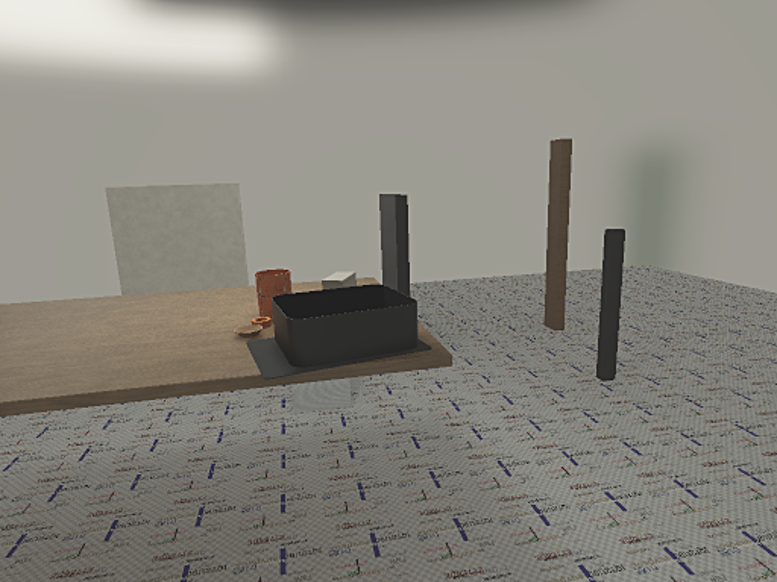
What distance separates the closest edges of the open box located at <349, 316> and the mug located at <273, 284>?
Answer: 160 mm.
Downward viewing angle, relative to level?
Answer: 12°.
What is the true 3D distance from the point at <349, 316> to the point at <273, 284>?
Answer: 418 mm.
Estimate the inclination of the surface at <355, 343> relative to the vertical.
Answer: 0°.
